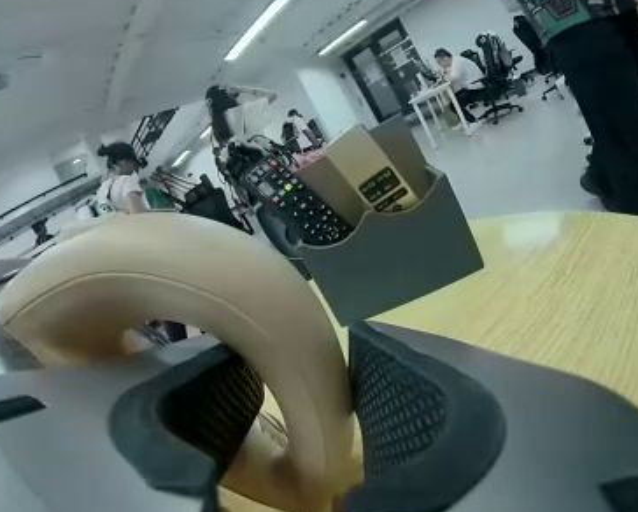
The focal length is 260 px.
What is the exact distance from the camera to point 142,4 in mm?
1400

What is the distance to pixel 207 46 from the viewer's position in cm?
282.6

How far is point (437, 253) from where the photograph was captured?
24.7 centimetres

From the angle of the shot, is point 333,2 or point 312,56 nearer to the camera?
point 333,2

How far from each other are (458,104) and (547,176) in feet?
6.369

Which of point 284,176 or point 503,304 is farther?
point 284,176

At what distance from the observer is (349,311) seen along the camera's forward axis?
0.291 m

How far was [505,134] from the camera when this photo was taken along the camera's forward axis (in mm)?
2402

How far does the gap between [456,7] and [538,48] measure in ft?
8.446

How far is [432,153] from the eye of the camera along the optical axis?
321.5 centimetres

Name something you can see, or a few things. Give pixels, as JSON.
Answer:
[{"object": "handle", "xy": [188, 293]}]

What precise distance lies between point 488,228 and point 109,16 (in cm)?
313.2

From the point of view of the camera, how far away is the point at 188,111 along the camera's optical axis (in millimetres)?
4221

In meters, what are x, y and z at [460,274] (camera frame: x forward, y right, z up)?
(0.251, 0.139, -0.022)

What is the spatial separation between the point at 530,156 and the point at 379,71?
12.155ft

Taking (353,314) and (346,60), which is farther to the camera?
(346,60)

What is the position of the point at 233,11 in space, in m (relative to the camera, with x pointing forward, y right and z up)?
(2.329, -1.087, 3.019)

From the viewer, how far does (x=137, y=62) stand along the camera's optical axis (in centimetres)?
222.1
